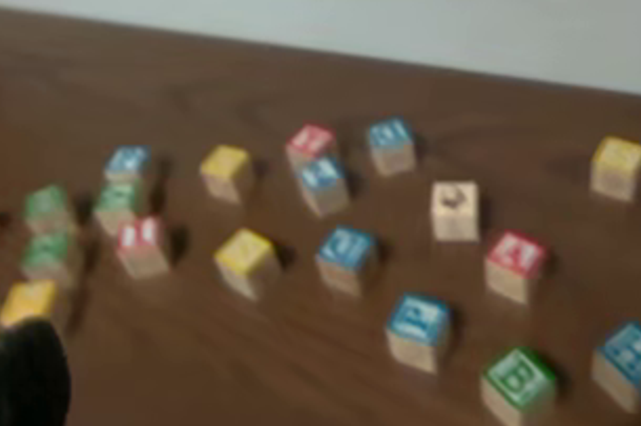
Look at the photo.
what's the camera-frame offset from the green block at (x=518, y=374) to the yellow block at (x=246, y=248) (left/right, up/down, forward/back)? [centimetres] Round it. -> Left: 17 centimeters; up: 5 centimeters; forward: 10 centimeters.
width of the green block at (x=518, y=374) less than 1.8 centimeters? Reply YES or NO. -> NO.
